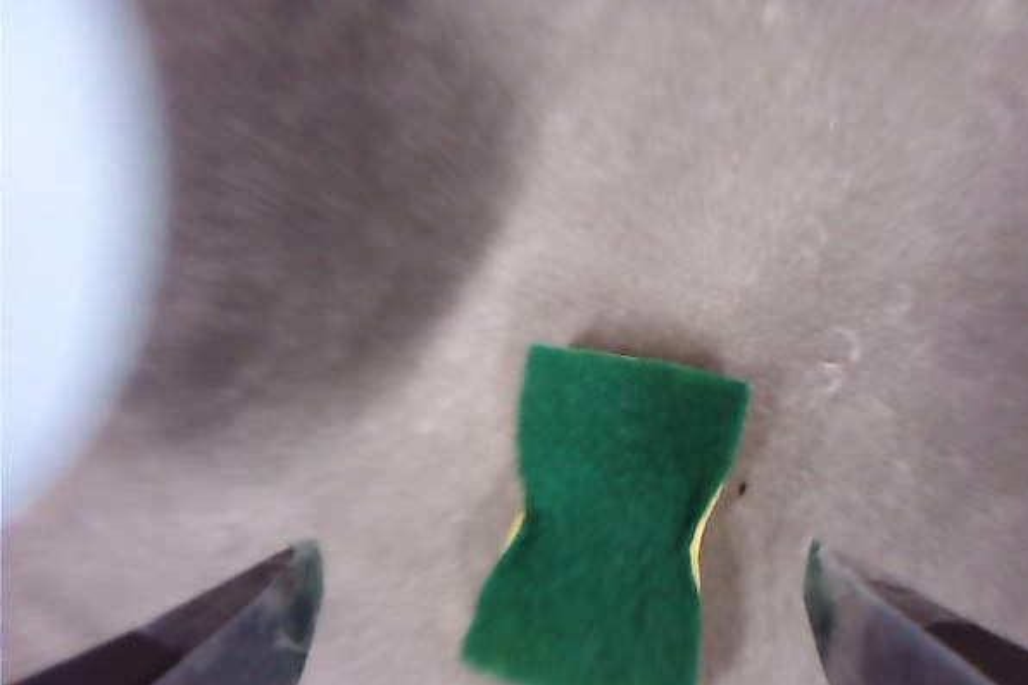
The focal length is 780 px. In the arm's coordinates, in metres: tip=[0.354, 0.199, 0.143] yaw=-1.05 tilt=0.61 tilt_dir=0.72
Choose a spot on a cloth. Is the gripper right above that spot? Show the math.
Cloth: pixel (613, 535)
Going straight down, the gripper lands at: (605, 573)
Gap right in the picture ≈ 0.002 m
Gap up in the picture ≈ 0.011 m
Picture right, in the arm's axes = (cos(yaw), sin(yaw)) = (cos(-1.05), sin(-1.05)) = (0.498, -0.867)
Picture up, in the arm's axes = (-sin(yaw), cos(yaw)) = (0.867, 0.498)
Move = gap right × picture right + gap up × picture up = 0.002 × (0.498, -0.867) + 0.011 × (0.867, 0.498) = (0.011, 0.004) m
Goal = tip + move = (0.354, 0.199) + (0.011, 0.004) = (0.365, 0.203) m
Length of the move = √(0.011² + 0.004²) = 0.012 m
Lined up (within 0.02 m)? 0.012 < 0.02, so yes
